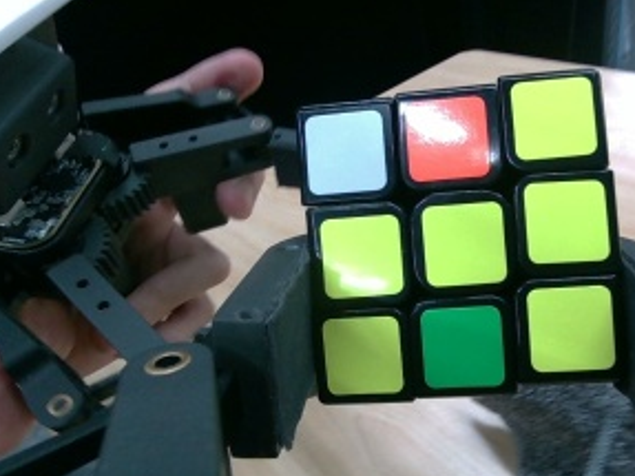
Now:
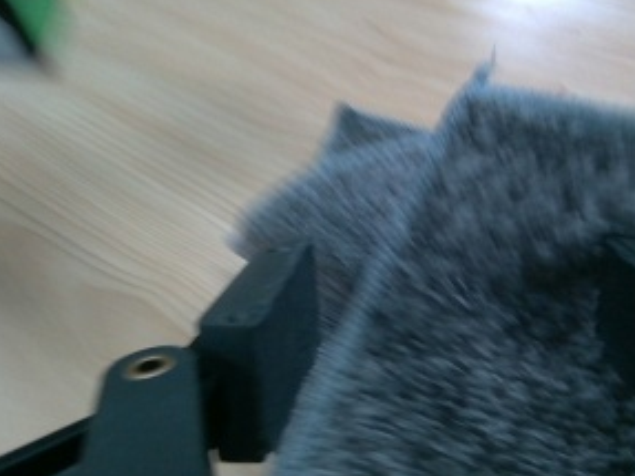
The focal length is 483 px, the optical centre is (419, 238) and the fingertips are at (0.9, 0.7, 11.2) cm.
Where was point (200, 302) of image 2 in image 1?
[439, 432]
